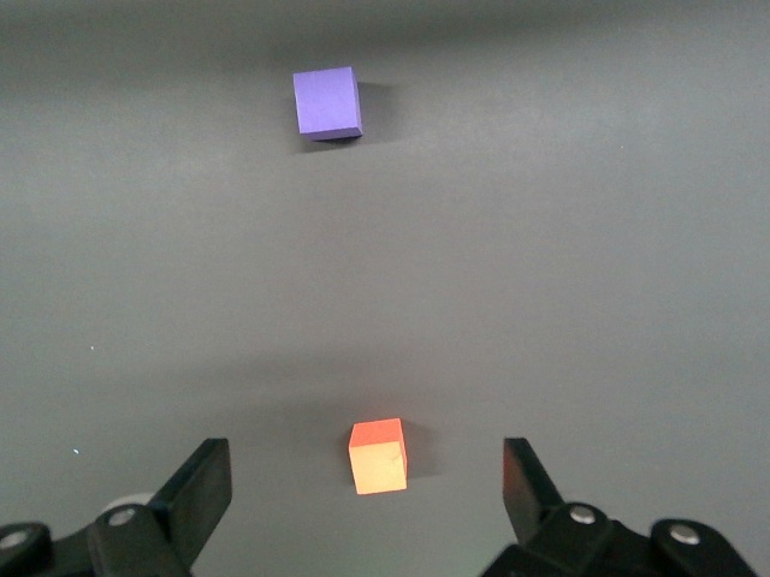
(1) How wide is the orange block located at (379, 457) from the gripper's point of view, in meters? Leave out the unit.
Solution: 0.068
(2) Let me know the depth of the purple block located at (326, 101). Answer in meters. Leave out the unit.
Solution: 0.478
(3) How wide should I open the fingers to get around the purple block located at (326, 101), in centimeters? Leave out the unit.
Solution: 6.5
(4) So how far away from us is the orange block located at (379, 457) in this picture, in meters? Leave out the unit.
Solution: 0.543
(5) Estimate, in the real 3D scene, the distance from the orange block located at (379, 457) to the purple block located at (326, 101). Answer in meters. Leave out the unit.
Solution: 0.399
